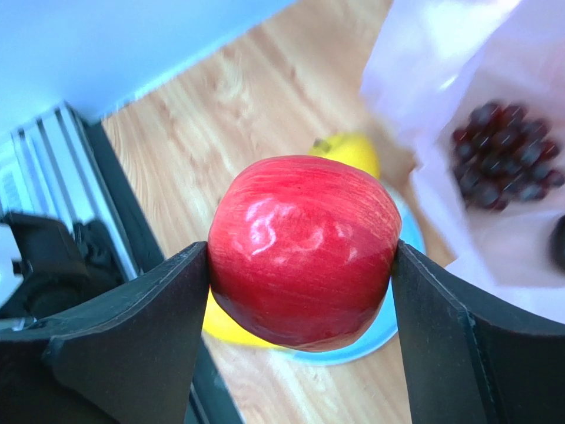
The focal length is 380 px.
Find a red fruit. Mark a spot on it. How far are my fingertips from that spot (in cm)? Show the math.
Where the fingertips would meet: pixel (296, 254), depth ≈ 14.9 cm
Red fruit: pixel (302, 252), depth ≈ 11.8 cm
Forward = object depth - fingertip depth = 11.8 - 14.9 = -3.1 cm
Right of the fingertips ≈ 0.2 cm
Down from the fingertips ≈ -0.4 cm
Total distance = √(forward² + right² + down²) = √((-3.1)² + 0.2² + (-0.4)²) = 3.1 cm
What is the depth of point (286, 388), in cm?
36.4
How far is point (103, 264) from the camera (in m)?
0.429
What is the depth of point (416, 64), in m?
0.178
